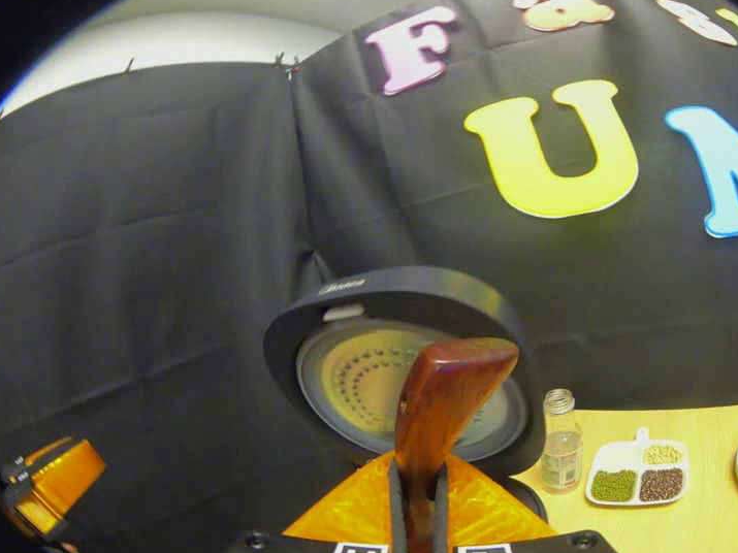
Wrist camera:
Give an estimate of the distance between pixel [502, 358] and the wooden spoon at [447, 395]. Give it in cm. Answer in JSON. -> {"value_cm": 2.1}
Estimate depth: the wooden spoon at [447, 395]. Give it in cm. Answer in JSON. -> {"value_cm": 8.9}
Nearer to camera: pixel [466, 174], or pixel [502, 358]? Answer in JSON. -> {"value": "pixel [502, 358]"}
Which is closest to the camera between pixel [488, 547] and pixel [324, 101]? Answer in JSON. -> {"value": "pixel [488, 547]"}
